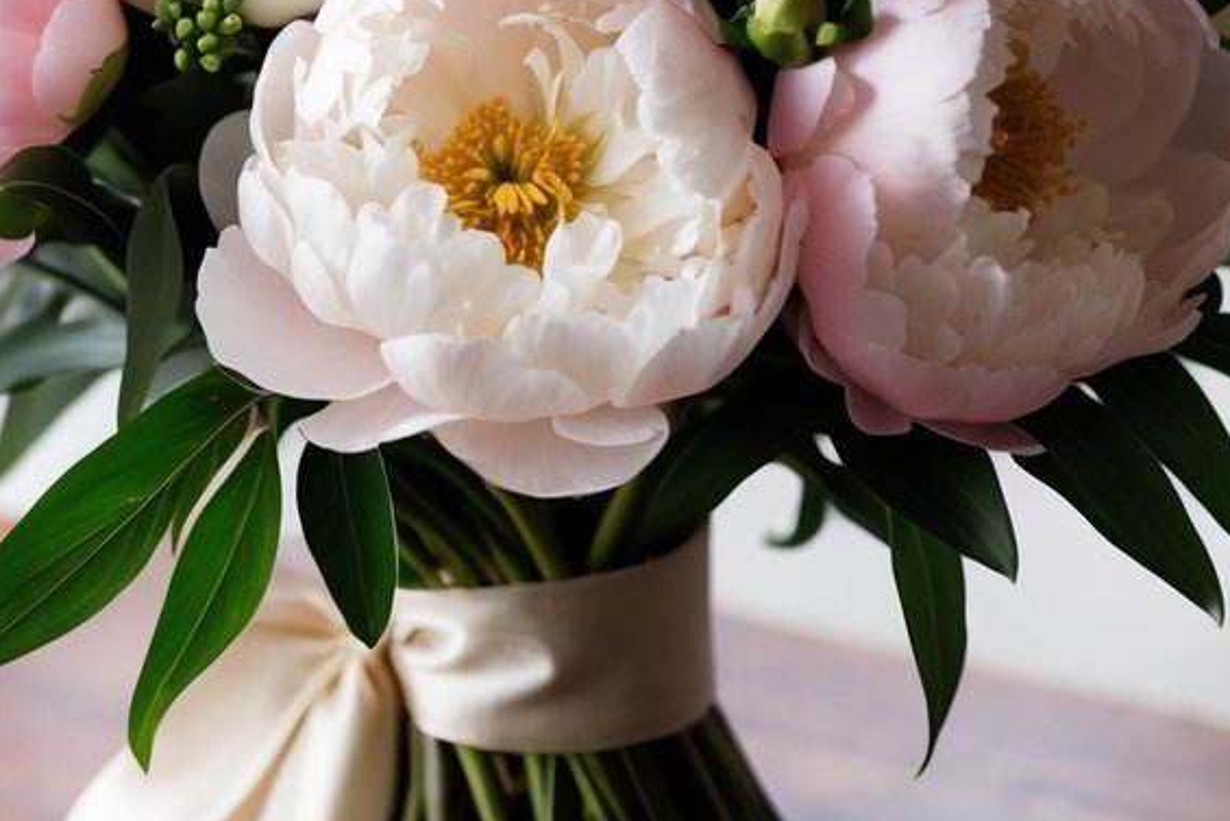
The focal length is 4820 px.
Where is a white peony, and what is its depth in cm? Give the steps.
Location: (499, 207)
Opposite edges: (273, 388), (710, 33)
Size in pixels = √((710 - 273)² + (388 - 33)²) = 563 px
True size ≈ 10.4 cm
Distance from the camera = focal length · true size / size in pixels = 4820 · 10.4 / 563 = 89.0 cm
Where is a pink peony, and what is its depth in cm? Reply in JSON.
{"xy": [1006, 168], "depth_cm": 90.2}
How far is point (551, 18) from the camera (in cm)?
89.8
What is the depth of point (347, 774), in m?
1.044
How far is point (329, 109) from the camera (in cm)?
89.5
